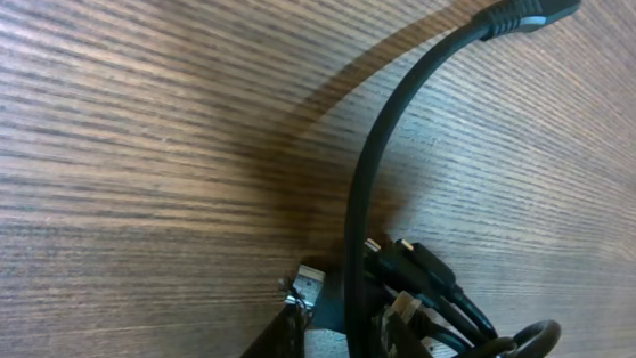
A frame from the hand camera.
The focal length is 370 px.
claw alignment to the plug at (535,6):
3 inches right / 3 inches up
the plug at (535,6) distance along gripper axis:
3 inches
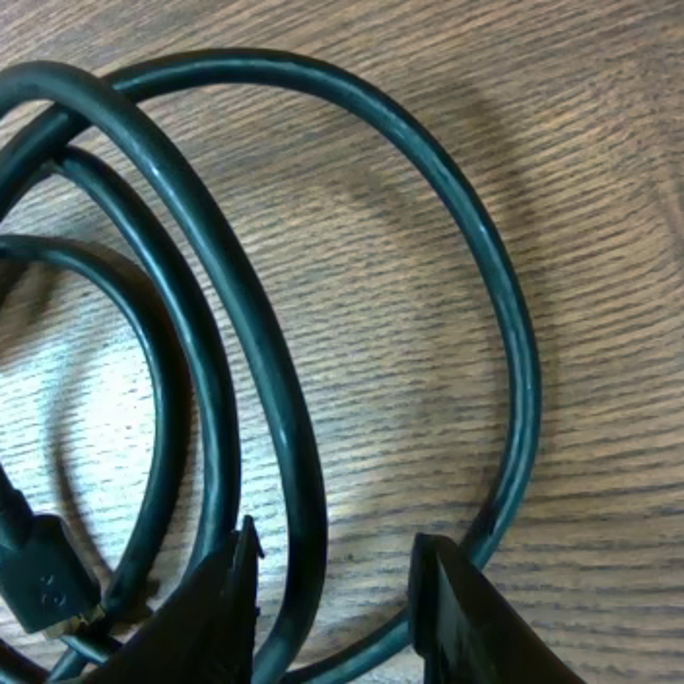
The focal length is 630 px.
claw alignment to the small connector at (43,578):
2 inches left / 1 inch down
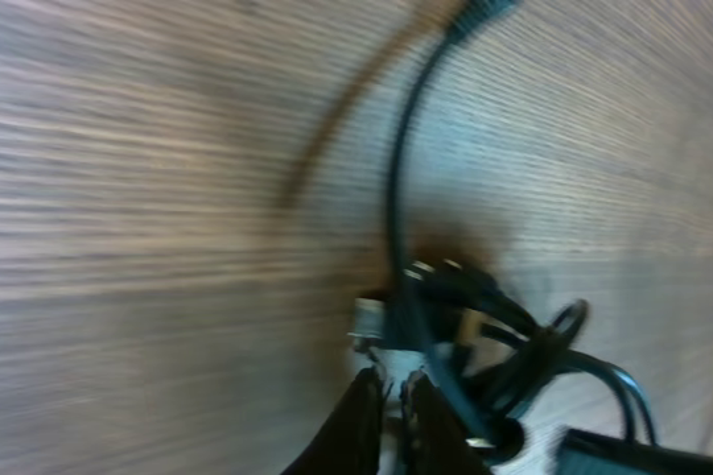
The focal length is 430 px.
claw alignment to the plug at (460,27):
1 inch right / 3 inches up
